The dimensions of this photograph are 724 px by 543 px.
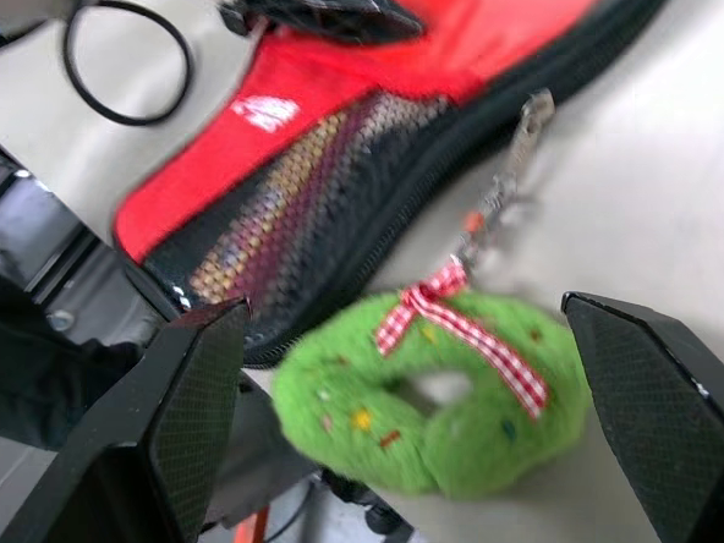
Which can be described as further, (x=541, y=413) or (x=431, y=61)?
(x=431, y=61)

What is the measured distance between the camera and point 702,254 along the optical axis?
13.2 cm

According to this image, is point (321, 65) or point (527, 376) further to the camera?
point (321, 65)

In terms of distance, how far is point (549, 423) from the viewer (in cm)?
11.5

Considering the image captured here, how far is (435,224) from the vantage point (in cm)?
16.6

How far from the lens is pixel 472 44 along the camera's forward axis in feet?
0.557

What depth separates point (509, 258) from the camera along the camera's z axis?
14.9 centimetres

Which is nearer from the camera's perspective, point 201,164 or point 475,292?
point 475,292

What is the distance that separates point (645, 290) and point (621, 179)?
3.8 centimetres

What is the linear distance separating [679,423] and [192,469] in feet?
0.231

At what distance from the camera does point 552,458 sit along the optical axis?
120mm

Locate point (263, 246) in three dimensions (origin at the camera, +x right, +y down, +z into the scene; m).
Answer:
(-0.035, -0.009, 0.174)

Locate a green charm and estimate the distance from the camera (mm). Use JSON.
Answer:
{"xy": [442, 399], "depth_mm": 137}

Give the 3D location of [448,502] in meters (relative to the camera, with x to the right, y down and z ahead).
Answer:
(0.023, 0.061, 0.128)

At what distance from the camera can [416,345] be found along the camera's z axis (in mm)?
138

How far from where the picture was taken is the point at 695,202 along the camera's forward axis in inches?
5.48

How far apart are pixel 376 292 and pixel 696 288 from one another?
92 millimetres

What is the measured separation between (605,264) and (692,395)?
7.9 centimetres
